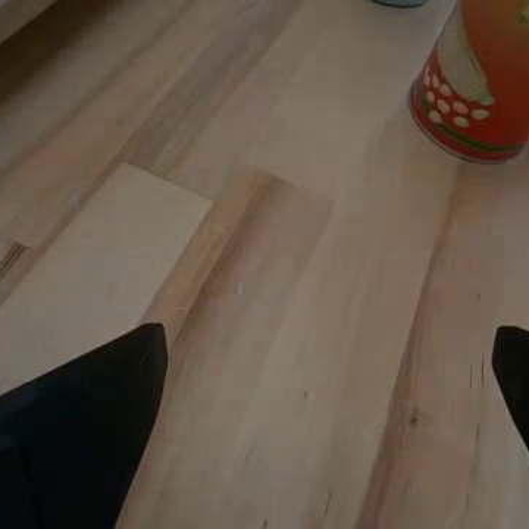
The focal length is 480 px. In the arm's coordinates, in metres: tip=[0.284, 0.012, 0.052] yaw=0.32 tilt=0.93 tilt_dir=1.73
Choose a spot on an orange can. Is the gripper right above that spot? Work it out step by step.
Orange can: at (516, 52)
Where the gripper would land: (288, 421)
Gap right in the image: about 0.071 m
Gap up in the image: about 0.120 m
Image right, in the arm's axes = (cos(yaw), sin(yaw)) = (cos(0.32), sin(0.32)) = (0.949, 0.315)
Image up, in the arm's axes = (-sin(yaw), cos(yaw)) = (-0.315, 0.949)
Move = gap right * image right + gap up * image up = 0.071 * (0.949, 0.315) + 0.120 * (-0.315, 0.949) = (0.030, 0.136) m
Target = tip + move = (0.284, 0.012) + (0.030, 0.136) = (0.314, 0.148) m
Distance to move = sqrt(0.030^2 + 0.136^2) = 0.139 m
Lined up (within 0.02 m)? 0.139 >= 0.02, so no
